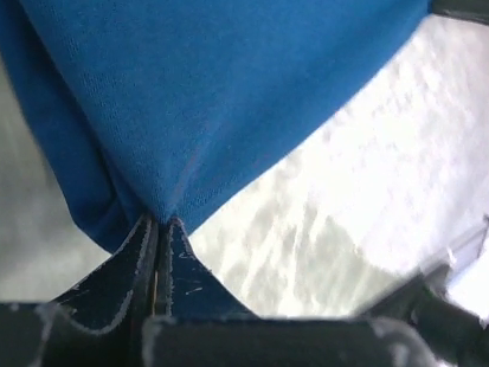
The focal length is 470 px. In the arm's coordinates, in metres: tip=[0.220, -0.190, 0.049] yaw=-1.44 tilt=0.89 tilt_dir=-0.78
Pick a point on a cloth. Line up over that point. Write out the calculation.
Cloth: pixel (181, 29)
Spot straight below the gripper: (119, 203)
Error right in the image ≈ 0.041 m
Error up in the image ≈ 0.056 m
Image right, in the arm's axes = (cos(yaw), sin(yaw)) = (cos(-1.44), sin(-1.44)) = (0.130, -0.991)
Image up, in the arm's axes = (-sin(yaw), cos(yaw)) = (0.991, 0.130)
Move = error right × image right + error up × image up = 0.041 × (0.130, -0.991) + 0.056 × (0.991, 0.130) = (0.061, -0.033) m
New position = tip + move = (0.220, -0.190) + (0.061, -0.033) = (0.281, -0.223) m
Length of the move = √(0.061² + (-0.033)²) = 0.069 m
Lined up before the move (within 0.02 m)? 0.069 ≥ 0.02, so no
